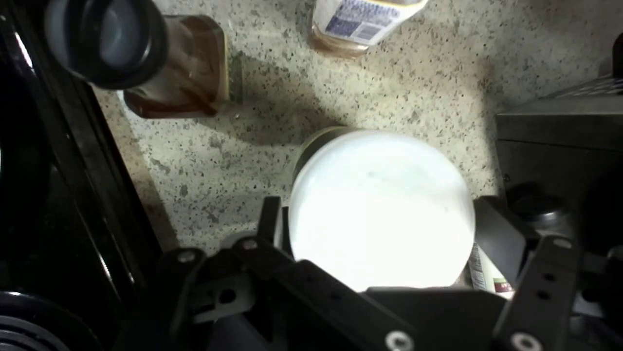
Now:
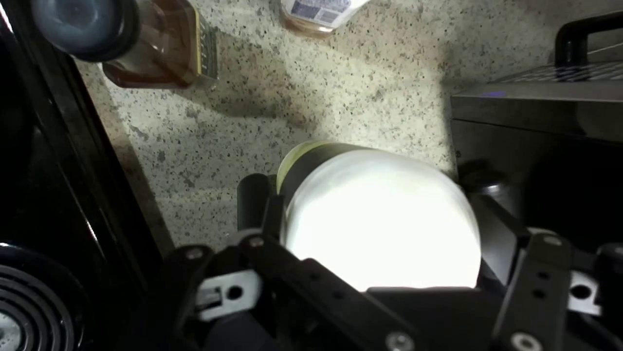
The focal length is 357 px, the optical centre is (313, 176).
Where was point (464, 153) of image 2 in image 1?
[513, 176]
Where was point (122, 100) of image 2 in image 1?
[143, 132]
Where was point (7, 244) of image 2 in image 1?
[17, 293]
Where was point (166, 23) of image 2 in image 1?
[194, 45]
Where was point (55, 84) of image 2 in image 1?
[73, 117]
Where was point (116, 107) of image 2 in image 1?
[136, 139]
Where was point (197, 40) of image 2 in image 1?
[226, 64]
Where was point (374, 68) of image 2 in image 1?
[409, 88]
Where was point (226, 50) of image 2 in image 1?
[251, 75]
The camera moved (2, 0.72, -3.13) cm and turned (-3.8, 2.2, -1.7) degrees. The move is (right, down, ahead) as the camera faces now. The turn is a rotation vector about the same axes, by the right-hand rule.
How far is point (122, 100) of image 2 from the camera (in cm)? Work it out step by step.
Same point in image 1: (143, 132)
Lens distortion: small
With the camera's turn undone = (143, 132) rotated by (3.8, -2.2, 1.7) degrees = (126, 101)
Shift in x = 126 - 122 = 4 px, too small to triangulate
Depth: about 36.2 cm
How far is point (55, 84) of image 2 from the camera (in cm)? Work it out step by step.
Same point in image 1: (73, 117)
Lens distortion: small
With the camera's turn undone = (73, 117) rotated by (3.8, -2.2, 1.7) degrees = (51, 83)
Shift in x = 51 - 55 = -4 px, too small to triangulate
Depth: about 31.2 cm
